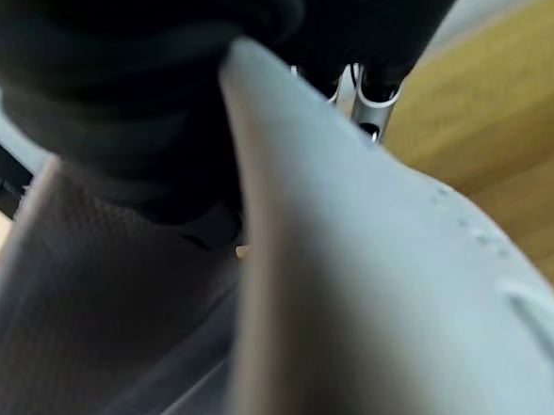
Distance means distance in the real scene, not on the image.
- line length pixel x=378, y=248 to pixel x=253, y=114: 44 millimetres
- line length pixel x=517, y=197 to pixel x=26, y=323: 233 millimetres
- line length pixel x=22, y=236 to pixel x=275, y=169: 89 millimetres
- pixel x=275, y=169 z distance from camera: 74 millimetres
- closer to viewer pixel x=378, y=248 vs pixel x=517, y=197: pixel x=378, y=248
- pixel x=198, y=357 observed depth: 129 millimetres
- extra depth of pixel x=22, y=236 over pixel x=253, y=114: 21 millimetres
